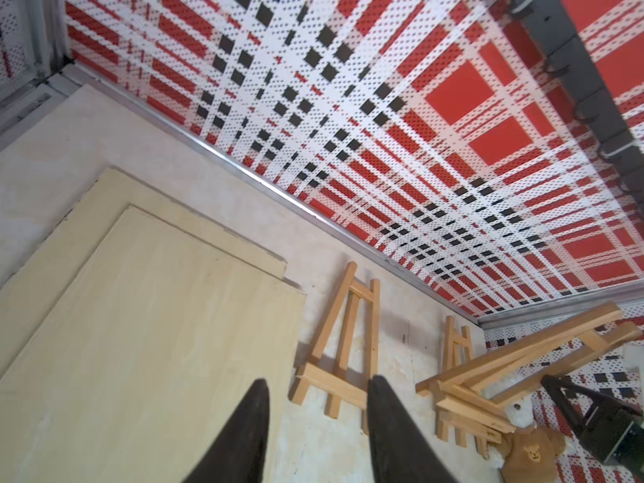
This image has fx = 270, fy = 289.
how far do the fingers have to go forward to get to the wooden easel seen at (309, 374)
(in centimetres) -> 21.9 centimetres.
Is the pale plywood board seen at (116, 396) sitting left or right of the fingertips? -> Left.
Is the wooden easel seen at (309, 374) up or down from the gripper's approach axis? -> Down.
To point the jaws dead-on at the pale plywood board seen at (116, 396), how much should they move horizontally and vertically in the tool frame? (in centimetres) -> Left by 22.2 centimetres; down by 19.2 centimetres.
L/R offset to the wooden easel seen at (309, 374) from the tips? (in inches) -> Left by 0.5 inches.
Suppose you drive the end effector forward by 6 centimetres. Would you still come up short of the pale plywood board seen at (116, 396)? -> Yes.
